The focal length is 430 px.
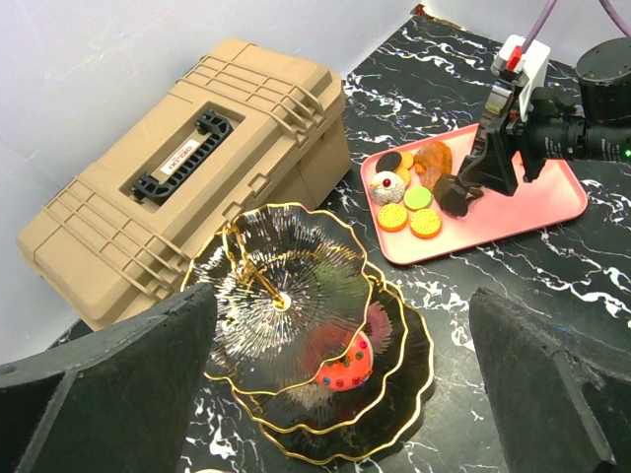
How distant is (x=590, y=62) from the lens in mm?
370

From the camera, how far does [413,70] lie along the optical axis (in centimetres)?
83.4

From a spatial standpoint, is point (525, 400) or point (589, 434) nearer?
point (589, 434)

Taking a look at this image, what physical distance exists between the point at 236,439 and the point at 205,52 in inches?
22.84

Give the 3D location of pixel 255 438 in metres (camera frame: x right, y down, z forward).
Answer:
(-0.077, 0.264, 0.560)

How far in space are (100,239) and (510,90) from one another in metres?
0.489

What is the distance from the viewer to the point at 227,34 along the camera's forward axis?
70.4 cm

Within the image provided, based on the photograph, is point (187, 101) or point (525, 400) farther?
point (187, 101)

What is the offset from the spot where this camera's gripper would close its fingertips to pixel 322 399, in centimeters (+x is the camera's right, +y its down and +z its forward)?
(-0.1, 14.1, 26.8)

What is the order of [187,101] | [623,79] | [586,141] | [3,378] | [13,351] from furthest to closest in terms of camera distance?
[13,351] → [187,101] → [586,141] → [623,79] → [3,378]

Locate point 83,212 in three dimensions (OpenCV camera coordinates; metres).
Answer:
(-0.287, -0.030, 0.550)

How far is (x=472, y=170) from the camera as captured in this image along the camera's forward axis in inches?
20.75

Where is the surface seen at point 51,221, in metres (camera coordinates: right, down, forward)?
(-0.330, -0.019, 0.558)

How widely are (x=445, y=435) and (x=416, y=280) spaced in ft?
0.681

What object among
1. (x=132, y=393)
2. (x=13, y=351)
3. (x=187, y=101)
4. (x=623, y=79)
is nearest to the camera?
(x=132, y=393)

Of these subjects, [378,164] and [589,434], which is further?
[378,164]

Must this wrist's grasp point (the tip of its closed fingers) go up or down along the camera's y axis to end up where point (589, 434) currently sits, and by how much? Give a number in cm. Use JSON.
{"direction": "down", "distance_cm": 1.7}

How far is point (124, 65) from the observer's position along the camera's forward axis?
2.078 ft

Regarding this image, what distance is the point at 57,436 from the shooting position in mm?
71

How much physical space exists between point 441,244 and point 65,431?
594mm

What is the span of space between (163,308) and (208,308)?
0.028 m

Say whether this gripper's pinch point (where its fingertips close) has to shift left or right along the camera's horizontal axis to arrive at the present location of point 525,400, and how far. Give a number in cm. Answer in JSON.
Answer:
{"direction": "right", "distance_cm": 4.2}

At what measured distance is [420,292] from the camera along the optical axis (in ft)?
1.956

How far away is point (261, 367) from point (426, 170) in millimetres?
461

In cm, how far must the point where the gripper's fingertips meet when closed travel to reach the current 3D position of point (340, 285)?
20.5

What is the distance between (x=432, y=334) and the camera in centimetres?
56.1

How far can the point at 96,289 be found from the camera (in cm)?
47.9
